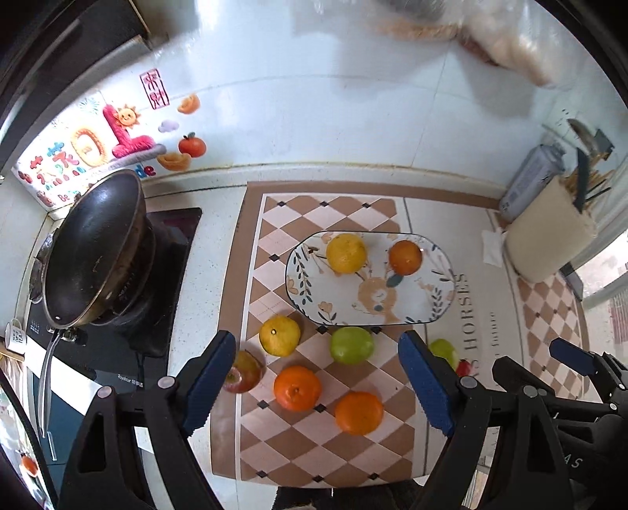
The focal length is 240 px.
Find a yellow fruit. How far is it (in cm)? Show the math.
Pixel: (345, 252)
Edge pixels: (341, 233), (351, 272)
Span in pixels = √((351 − 341)² + (272 − 233)²) = 40 px
Actual span ≈ 5.8 cm
Distance = focal length × actual span ÷ span in pixels = 240 × 5.8 ÷ 40 = 34.8 cm
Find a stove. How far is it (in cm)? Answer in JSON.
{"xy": [123, 355], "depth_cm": 32.0}
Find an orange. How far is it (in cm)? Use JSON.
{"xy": [360, 409], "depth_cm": 26.3}
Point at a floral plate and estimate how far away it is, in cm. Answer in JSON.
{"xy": [371, 296], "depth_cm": 36.9}
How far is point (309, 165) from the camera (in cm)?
45.0
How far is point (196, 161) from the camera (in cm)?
43.1
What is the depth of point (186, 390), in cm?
6.9
